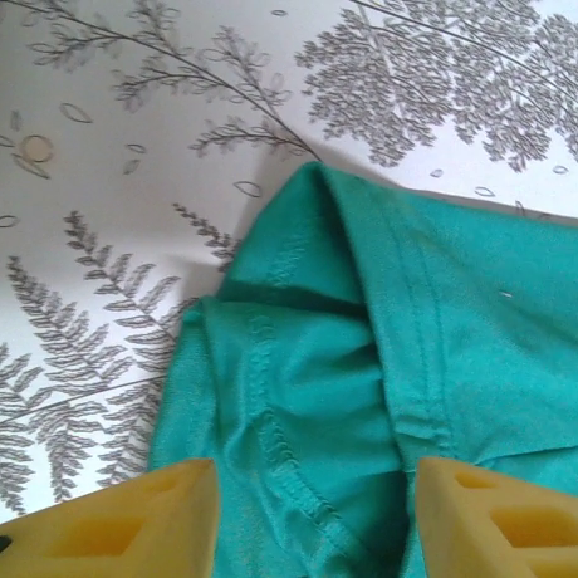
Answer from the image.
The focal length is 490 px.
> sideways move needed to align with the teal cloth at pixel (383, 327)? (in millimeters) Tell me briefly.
Estimate: 20 mm to the right.
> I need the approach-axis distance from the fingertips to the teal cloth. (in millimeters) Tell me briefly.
About 57 mm along the axis.
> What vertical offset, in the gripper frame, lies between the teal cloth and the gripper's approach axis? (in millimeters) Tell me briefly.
Jog 3 mm up.
